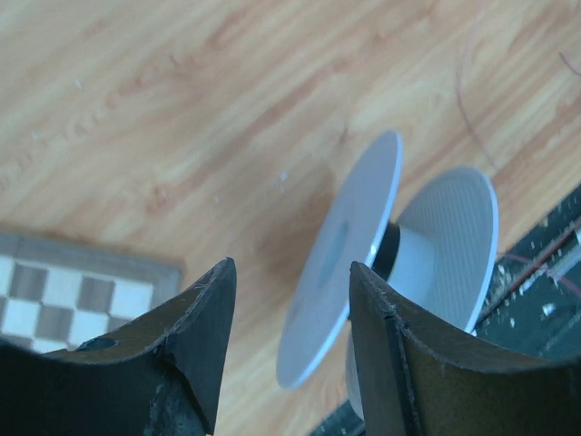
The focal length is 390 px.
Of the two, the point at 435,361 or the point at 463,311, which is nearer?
the point at 435,361

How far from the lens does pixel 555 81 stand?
425 mm

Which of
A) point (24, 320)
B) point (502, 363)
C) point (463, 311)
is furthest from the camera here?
point (24, 320)

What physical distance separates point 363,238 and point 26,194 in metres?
0.334

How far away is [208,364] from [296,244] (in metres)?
0.296

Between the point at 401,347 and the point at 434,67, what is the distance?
0.406 metres

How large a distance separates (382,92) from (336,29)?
8.1 centimetres

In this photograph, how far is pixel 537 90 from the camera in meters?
0.423

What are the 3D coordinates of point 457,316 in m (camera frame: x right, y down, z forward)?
(0.087, 0.052, 0.204)

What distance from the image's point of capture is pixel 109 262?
35.4cm

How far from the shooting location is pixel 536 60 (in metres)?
0.424

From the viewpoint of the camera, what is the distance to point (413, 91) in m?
0.411

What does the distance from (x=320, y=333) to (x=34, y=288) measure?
0.905 feet

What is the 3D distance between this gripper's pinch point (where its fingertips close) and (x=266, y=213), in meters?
0.245

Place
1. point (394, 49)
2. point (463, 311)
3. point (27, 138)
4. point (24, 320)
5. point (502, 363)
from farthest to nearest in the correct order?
point (394, 49), point (27, 138), point (24, 320), point (463, 311), point (502, 363)

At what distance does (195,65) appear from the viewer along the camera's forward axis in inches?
15.49

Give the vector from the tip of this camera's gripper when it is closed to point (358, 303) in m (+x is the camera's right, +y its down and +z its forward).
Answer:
(0.021, 0.008, -0.026)

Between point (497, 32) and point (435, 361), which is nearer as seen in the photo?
point (435, 361)

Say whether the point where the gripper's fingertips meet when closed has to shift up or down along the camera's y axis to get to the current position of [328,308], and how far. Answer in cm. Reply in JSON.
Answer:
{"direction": "down", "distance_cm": 3.3}

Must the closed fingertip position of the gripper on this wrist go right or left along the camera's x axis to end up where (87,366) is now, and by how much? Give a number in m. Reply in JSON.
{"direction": "left", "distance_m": 0.023}

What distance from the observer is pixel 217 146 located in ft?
1.284

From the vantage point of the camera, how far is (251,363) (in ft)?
1.261

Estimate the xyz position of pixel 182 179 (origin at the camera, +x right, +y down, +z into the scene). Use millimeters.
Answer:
(-107, -38, 387)

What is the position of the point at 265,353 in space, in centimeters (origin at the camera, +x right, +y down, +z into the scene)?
(-2.5, 13.4, 38.6)

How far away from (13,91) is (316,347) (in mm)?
379

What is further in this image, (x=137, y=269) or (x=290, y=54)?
(x=290, y=54)

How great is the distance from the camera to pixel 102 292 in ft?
1.153
